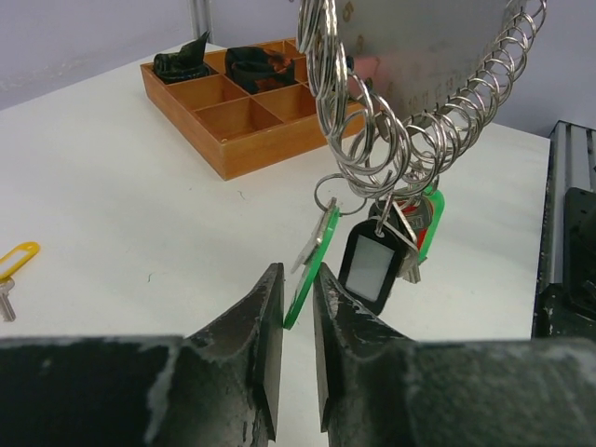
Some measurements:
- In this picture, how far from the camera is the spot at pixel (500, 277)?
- ~34.4 centimeters
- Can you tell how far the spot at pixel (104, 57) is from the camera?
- ~63.7 centimeters
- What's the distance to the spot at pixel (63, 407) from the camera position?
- ~3.0 centimeters
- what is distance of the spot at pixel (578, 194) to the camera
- ~42.9 centimeters
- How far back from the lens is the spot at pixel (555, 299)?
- ~32.6 centimeters
